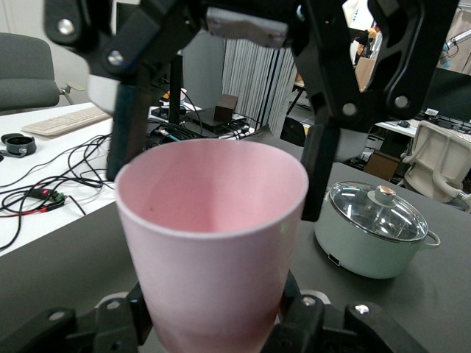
<question>Would the white pot at (370,231) be cut away before the middle if you cropped the photo bit by bit from its left side?</question>
<answer>no</answer>
<question>If the white pot at (370,231) were nudged toward the picture's centre line, which way would it travel, right or left?</question>
<answer>left</answer>
